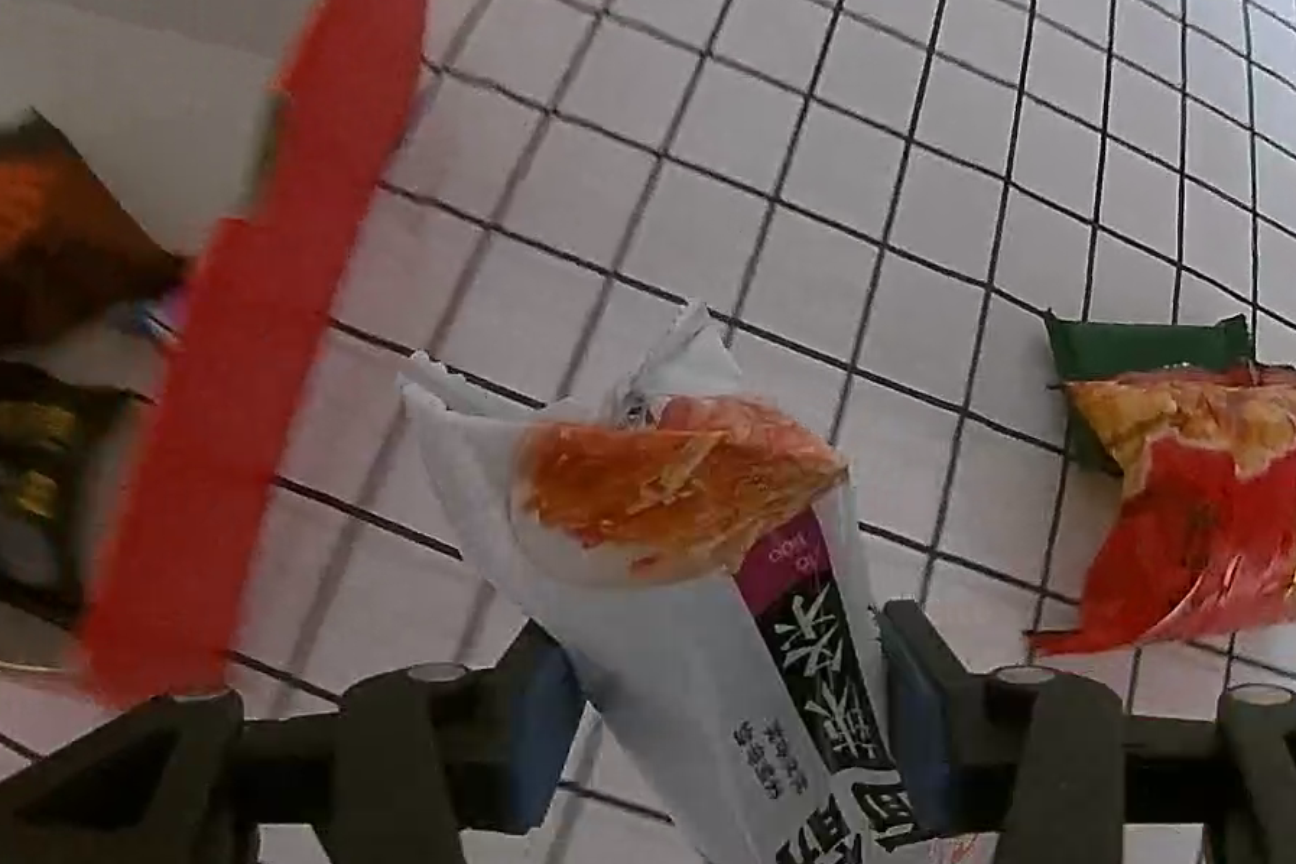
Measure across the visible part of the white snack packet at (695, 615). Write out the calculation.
True span ≈ 4.0 cm
Edges: (590, 699), (851, 493)
Span in pixels = √((851 − 590)² + (699 − 493)²) = 333 px
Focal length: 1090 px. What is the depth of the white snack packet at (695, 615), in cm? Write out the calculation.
Depth = focal length × true span ÷ span in pixels = 1090 × 4.0 ÷ 333 = 13.1 cm
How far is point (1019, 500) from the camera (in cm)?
31.7
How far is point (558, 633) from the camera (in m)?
0.12
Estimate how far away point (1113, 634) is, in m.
0.28
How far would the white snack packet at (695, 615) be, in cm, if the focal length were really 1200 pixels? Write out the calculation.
Depth = focal length × true span ÷ span in pixels = 1200 × 4.0 ÷ 333 = 14.4 cm
